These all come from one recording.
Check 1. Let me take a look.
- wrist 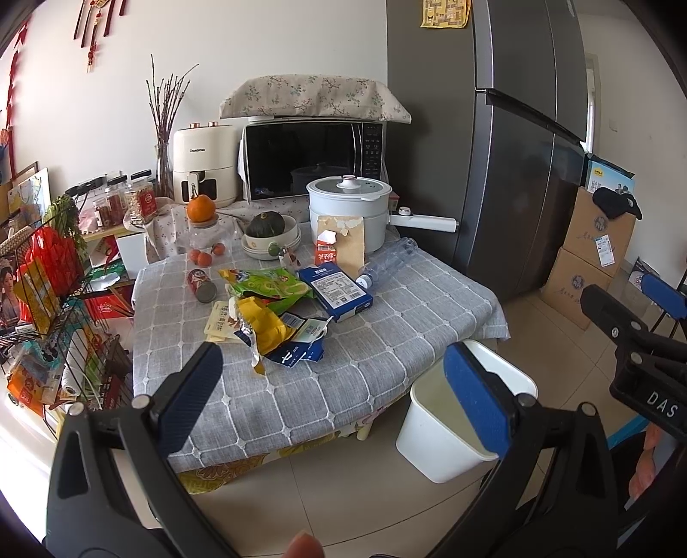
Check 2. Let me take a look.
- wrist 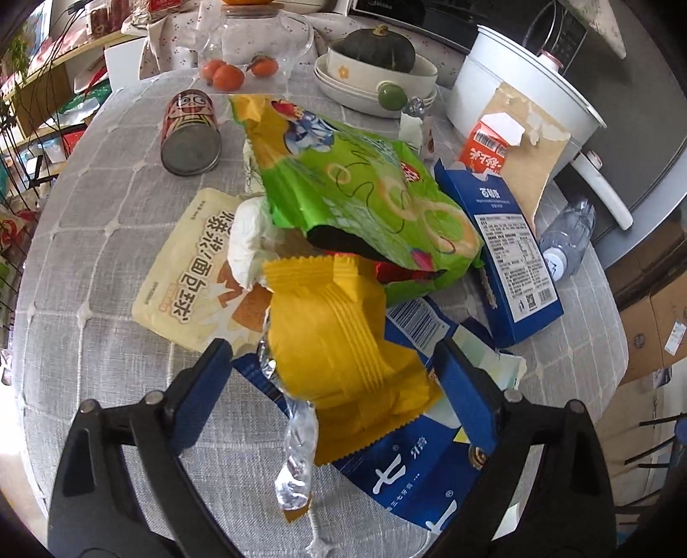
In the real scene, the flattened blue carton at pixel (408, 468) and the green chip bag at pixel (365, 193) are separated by 14.7 centimeters, point to point.
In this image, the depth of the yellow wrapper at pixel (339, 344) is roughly 7.0 centimeters.
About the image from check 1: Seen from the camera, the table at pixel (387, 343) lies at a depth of 45.2 centimeters.
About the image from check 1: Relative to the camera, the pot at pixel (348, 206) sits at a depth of 62.9 centimeters.
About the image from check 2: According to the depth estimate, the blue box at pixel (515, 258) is 18.4 centimeters from the camera.
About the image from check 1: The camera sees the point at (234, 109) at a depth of 57.6 centimeters.
